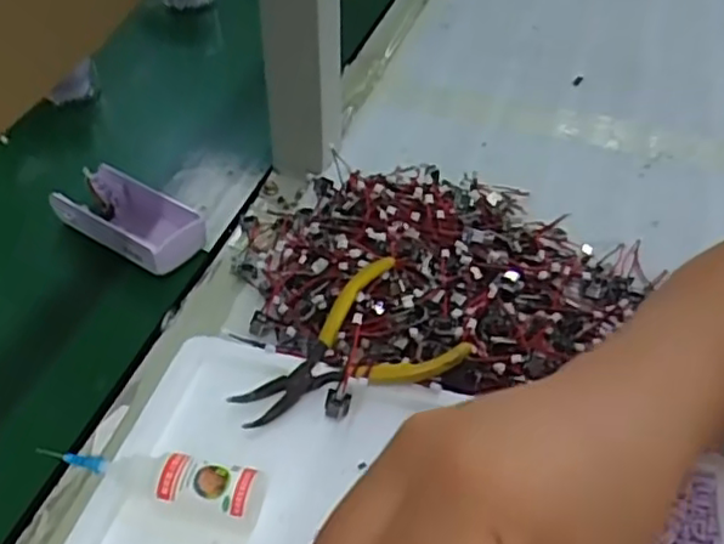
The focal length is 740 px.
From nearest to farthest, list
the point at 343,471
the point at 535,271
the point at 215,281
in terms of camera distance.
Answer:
the point at 343,471 < the point at 535,271 < the point at 215,281

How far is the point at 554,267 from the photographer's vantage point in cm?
41.7

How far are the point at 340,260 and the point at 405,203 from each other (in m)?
0.05

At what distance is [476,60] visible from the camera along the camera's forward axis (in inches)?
37.52

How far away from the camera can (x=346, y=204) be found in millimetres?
456

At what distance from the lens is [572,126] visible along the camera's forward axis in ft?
1.90

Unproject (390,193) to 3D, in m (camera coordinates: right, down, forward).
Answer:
(0.017, -0.046, 0.432)

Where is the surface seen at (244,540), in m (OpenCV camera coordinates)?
(-0.051, 0.116, 0.319)

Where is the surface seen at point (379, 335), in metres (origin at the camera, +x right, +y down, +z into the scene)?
(0.010, 0.035, 0.401)

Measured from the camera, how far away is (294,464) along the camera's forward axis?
0.34m

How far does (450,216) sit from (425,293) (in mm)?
54

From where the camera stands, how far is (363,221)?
1.425 ft

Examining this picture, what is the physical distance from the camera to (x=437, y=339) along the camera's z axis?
15.07 inches

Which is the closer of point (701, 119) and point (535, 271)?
point (535, 271)

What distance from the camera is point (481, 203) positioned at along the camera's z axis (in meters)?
0.42

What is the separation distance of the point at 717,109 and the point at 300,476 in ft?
3.44

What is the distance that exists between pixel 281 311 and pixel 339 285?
36 millimetres

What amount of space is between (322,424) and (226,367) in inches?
2.35

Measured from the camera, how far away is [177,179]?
571 millimetres

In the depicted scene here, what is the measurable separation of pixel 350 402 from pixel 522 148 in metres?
0.28

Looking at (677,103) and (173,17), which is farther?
(677,103)

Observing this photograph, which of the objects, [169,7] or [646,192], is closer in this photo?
[646,192]

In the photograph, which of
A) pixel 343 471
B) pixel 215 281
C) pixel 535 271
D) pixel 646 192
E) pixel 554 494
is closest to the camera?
pixel 554 494
